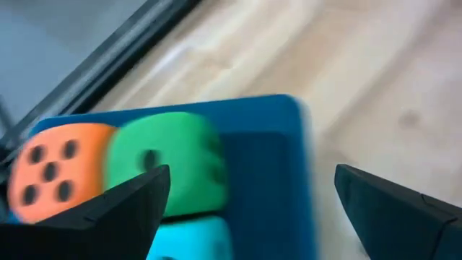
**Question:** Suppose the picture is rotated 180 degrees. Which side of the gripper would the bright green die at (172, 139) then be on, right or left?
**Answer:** Right.

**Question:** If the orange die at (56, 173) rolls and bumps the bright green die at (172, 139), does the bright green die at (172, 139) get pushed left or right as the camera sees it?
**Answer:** Right.

